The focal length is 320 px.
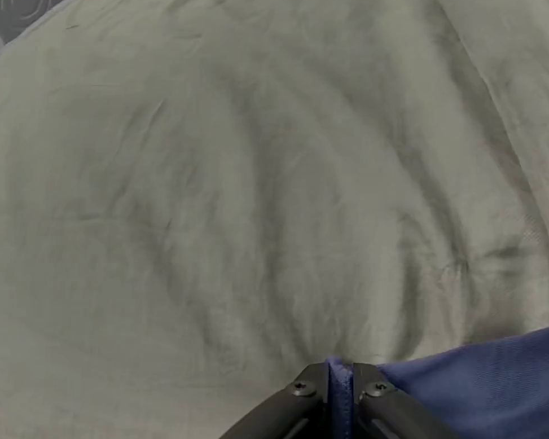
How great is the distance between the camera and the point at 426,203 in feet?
0.361

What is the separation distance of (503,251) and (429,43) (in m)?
0.153

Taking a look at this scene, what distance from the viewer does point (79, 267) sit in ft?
0.418

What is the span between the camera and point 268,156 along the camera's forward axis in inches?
5.40

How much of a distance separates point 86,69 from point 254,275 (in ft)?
0.863

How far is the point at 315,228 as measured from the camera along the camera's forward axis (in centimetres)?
11.4

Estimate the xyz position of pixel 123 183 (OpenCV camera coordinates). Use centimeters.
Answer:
(-7.4, -1.8, 14.8)

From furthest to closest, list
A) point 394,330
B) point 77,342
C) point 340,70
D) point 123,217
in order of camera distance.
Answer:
point 340,70 → point 123,217 → point 77,342 → point 394,330

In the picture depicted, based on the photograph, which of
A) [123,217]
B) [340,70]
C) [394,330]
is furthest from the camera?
[340,70]

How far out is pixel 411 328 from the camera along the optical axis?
8.8 cm

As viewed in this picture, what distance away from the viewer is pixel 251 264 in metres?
0.111

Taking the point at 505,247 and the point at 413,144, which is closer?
the point at 505,247

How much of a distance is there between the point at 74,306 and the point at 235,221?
7.9cm

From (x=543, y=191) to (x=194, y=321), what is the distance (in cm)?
14.8

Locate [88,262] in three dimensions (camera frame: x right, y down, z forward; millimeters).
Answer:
(-83, 18, 128)

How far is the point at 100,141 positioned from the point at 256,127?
98mm

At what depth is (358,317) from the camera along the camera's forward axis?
94 millimetres

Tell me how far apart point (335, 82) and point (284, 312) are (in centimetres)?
12.1

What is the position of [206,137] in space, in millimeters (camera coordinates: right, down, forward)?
(-34, -39, 152)

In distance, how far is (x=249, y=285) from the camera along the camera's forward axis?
0.351 feet

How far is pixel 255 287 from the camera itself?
4.19 inches

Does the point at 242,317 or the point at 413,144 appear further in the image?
the point at 413,144

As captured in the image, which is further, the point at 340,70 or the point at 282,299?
the point at 340,70
